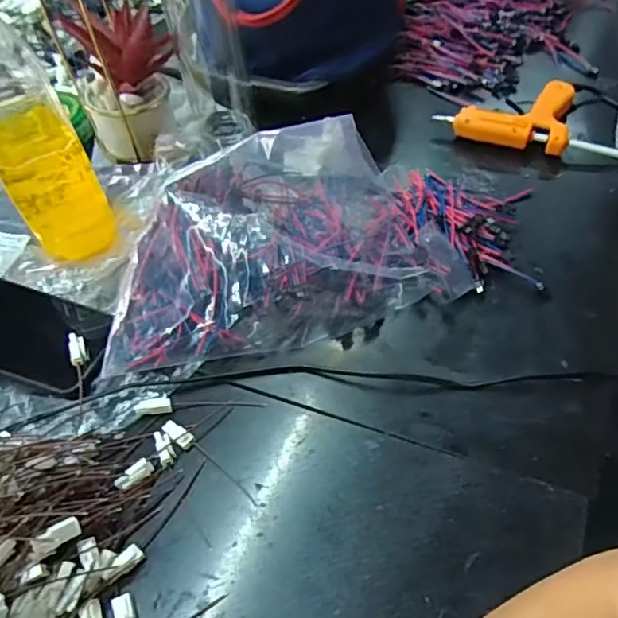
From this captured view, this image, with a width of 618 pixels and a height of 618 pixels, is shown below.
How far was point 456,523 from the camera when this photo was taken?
0.35 m

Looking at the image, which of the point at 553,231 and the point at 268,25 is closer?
the point at 553,231

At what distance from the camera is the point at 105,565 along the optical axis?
0.35 metres

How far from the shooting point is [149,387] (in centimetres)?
44.1

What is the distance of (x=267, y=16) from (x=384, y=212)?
24.4 centimetres

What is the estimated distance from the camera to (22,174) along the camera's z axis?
490mm

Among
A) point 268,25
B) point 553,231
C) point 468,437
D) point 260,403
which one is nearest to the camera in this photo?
point 468,437

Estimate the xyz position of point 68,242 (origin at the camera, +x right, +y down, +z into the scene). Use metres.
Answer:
(-0.217, -0.058, 0.545)

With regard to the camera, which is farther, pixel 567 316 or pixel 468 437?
pixel 567 316

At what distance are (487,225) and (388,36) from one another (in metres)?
0.28

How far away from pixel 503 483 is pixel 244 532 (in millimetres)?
178

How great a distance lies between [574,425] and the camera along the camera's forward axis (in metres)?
0.39

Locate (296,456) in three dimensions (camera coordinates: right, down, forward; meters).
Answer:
(-0.008, 0.106, 0.394)

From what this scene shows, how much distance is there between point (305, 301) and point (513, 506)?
221 millimetres

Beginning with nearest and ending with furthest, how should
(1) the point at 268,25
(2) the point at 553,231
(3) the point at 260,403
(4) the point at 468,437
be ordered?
(4) the point at 468,437 → (3) the point at 260,403 → (2) the point at 553,231 → (1) the point at 268,25

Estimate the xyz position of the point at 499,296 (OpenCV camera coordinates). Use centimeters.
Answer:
(16.4, -1.0, 47.0)

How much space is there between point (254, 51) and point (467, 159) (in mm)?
249

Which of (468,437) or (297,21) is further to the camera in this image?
(297,21)

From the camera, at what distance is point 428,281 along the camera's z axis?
46.4cm

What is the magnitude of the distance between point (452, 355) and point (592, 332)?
0.12 meters

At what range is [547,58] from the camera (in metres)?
0.73

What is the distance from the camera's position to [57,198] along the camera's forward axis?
0.53 m

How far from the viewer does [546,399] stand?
403mm
